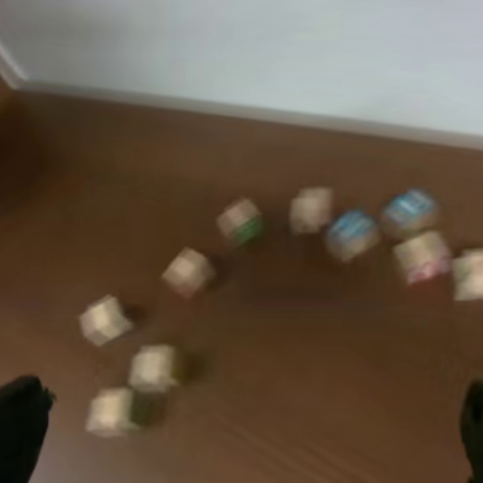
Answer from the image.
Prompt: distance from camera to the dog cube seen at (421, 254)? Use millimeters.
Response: 408 mm

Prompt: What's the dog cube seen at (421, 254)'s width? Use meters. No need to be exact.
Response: 0.05 m

